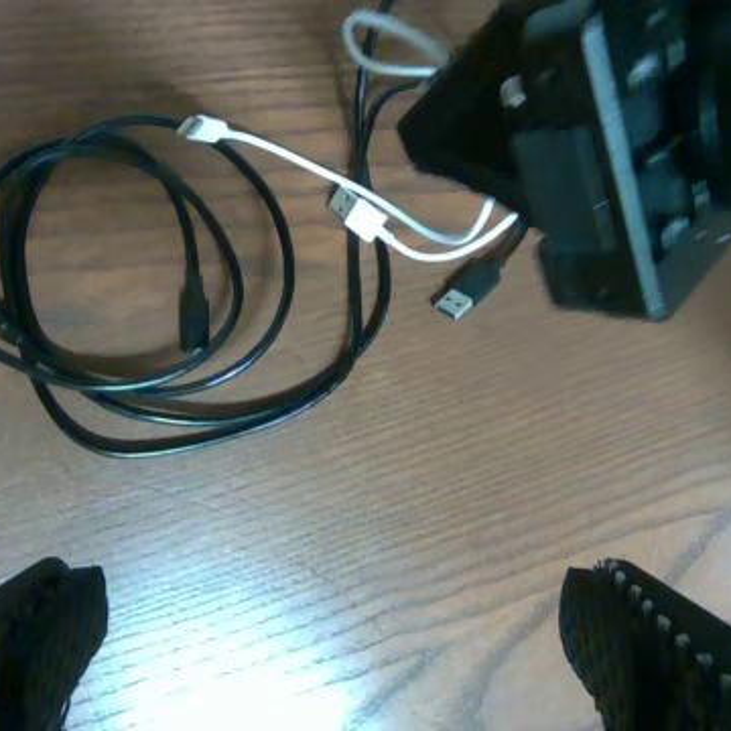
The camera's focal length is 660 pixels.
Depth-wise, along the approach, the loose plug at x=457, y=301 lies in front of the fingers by 22.0 cm.
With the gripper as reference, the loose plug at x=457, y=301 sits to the right.
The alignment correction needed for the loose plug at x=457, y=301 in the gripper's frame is 5.6 cm to the right and 3.7 cm down.
